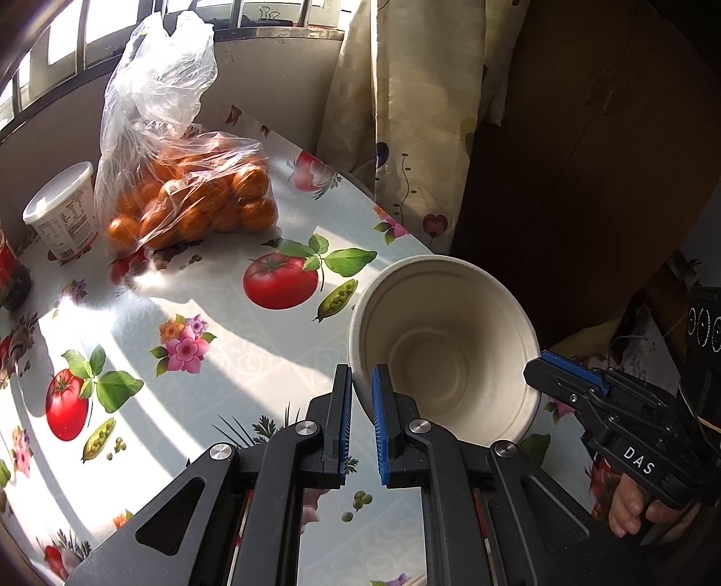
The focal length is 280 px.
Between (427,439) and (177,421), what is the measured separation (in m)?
0.175

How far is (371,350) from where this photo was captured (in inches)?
6.21

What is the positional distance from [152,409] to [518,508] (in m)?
0.221

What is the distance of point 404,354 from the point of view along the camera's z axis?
187 mm

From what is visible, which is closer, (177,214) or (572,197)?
(177,214)

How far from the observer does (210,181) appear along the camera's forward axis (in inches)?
8.54

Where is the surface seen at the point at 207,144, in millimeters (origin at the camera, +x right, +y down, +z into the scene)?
(-168, -175, 238)

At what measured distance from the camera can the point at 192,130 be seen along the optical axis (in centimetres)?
23.4

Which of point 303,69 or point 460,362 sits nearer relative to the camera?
point 460,362

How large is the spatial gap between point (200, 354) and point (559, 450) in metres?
0.331

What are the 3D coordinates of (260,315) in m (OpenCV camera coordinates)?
(-0.081, 0.010, 0.218)

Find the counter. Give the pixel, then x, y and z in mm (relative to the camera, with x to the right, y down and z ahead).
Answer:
(252, 361), at (-80, 44, 194)

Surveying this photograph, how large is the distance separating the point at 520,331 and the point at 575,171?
27.76 inches

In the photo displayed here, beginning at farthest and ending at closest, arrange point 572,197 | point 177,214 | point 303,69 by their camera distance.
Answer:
point 572,197 > point 303,69 > point 177,214

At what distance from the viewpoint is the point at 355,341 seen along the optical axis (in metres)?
0.136

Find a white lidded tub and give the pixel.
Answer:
(60, 212)

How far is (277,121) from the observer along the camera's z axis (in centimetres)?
45.9

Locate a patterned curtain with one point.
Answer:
[405, 113]

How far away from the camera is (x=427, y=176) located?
38.6 centimetres

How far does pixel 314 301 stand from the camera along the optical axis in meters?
0.236
